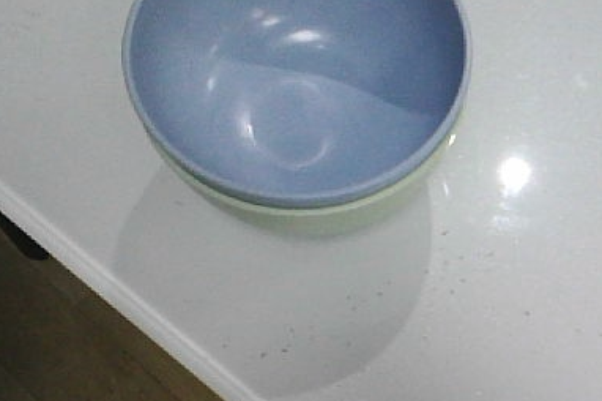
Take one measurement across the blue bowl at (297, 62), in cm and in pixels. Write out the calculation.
Physical size ≈ 13.1 cm
Edges: (125, 73), (464, 73)
Apparent size = 464 − 125 = 339 px
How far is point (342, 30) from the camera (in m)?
0.359
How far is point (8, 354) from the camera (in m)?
1.110
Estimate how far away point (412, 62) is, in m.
0.348
